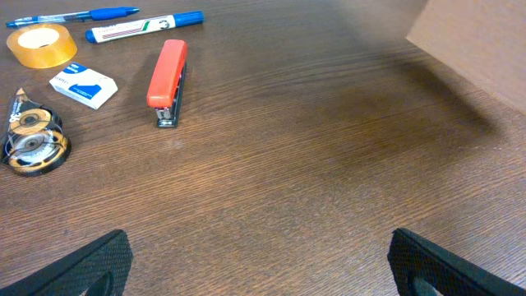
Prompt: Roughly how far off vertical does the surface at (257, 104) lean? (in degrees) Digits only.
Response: 90

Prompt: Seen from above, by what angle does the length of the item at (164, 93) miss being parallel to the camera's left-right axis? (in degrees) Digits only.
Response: 87

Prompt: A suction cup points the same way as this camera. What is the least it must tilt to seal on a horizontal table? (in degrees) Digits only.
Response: 35

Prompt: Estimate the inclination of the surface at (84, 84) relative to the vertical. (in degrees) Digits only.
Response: 84

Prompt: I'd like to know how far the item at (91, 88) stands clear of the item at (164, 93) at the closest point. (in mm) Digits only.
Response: 46

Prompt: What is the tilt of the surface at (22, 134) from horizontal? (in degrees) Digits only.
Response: 7

